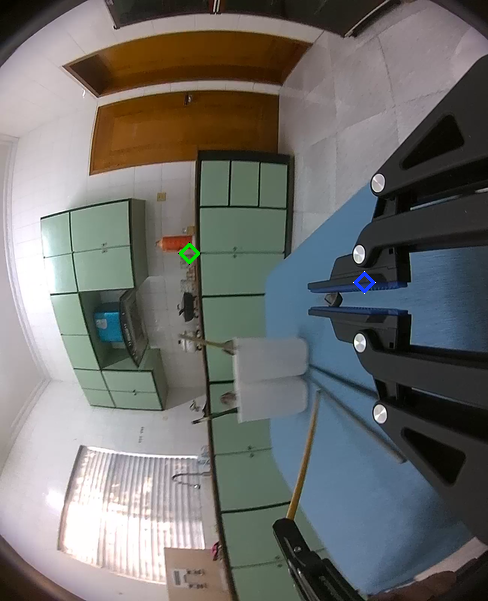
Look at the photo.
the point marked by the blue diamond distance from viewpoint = 8 centimeters
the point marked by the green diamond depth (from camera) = 193 centimeters
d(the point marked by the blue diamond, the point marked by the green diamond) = 200 centimeters
